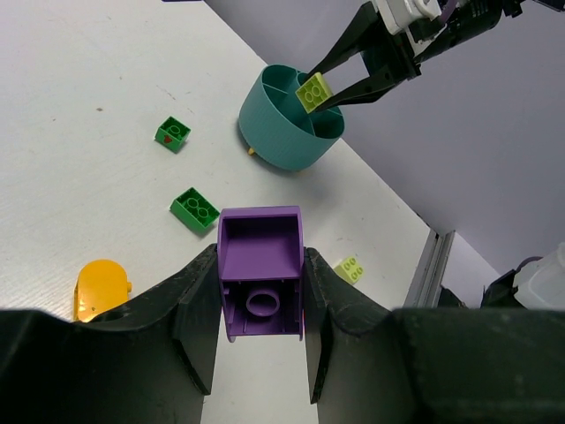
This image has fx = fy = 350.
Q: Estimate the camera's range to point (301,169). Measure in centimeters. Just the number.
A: 53.5
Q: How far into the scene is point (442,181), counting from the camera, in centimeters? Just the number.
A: 69.9
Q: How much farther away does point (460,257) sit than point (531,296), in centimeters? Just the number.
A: 27.5
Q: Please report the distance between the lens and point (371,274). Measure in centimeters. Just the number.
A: 53.0
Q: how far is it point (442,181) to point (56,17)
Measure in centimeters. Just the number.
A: 70.7
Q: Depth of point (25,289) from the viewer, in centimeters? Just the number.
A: 28.7
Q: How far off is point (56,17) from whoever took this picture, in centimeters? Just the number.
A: 46.4
